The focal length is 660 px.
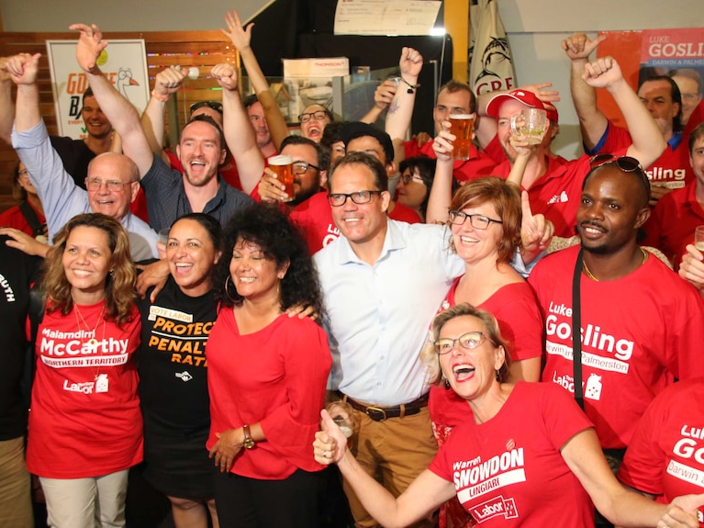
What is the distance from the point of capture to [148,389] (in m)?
2.87

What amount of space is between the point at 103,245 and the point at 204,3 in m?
5.02

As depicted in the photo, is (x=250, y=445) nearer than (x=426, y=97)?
Yes

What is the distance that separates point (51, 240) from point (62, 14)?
472cm

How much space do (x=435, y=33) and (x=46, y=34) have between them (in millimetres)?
3735

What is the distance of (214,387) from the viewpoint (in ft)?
8.70

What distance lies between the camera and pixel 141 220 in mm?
3593

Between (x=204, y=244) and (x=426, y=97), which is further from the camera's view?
(x=426, y=97)

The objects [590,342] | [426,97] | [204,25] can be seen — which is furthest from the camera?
[204,25]

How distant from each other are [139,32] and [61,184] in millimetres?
3405

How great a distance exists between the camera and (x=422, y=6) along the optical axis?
20.2 ft

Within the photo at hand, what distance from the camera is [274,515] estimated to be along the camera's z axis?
262 centimetres

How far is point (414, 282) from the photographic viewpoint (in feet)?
8.85

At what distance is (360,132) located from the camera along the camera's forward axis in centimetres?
341

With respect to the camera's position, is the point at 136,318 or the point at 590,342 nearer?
the point at 590,342

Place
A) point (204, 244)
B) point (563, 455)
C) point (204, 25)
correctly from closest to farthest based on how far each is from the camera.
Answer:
point (563, 455) → point (204, 244) → point (204, 25)

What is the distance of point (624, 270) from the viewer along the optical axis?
7.68 feet

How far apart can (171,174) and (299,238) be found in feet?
3.97

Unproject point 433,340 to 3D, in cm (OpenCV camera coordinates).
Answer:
(28, 26, 225)

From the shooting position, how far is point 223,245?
2.75 metres

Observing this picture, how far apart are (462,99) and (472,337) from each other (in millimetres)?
2243

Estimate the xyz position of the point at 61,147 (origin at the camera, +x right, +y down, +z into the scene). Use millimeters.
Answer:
(-1837, -736, 4220)

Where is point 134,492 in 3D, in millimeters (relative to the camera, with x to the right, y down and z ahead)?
(-1268, 1333, 3888)
